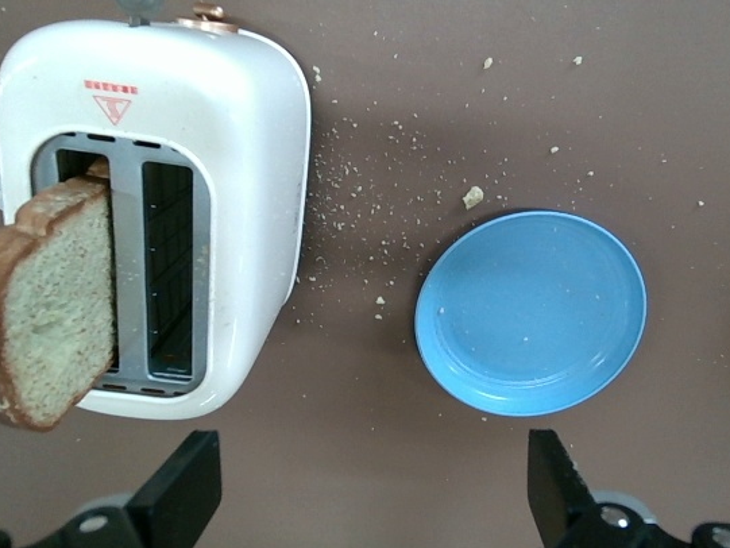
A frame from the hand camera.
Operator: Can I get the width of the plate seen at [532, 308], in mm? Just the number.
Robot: 197
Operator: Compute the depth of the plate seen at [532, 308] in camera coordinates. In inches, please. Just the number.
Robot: 18.2
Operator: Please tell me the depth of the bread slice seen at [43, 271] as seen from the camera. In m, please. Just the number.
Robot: 0.225
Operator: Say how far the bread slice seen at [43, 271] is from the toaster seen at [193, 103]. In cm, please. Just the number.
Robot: 9.9
